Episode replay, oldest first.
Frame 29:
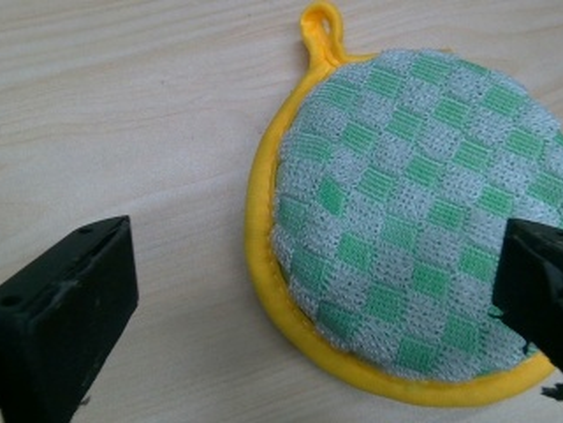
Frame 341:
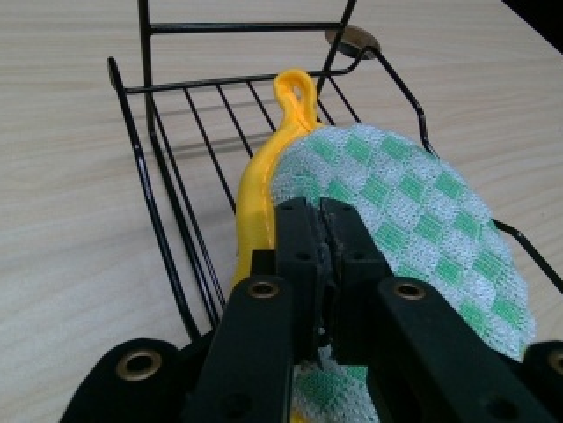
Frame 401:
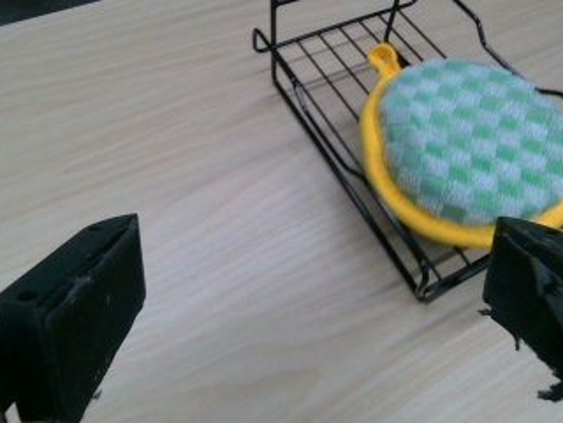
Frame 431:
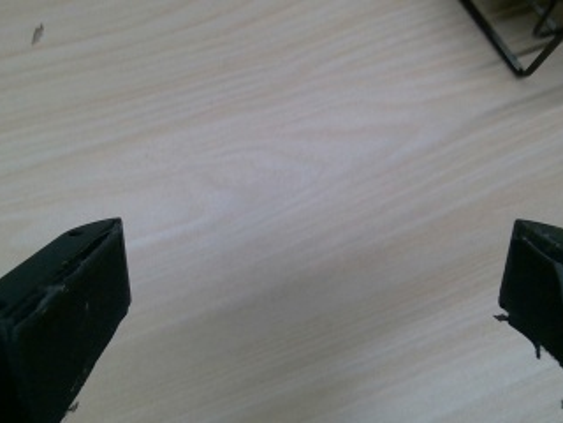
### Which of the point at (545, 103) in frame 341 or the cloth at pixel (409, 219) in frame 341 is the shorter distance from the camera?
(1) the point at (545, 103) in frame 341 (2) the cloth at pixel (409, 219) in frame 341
2

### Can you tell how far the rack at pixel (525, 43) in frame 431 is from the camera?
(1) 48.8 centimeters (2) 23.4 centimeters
2

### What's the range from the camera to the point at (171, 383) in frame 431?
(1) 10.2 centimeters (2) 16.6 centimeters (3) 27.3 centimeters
2

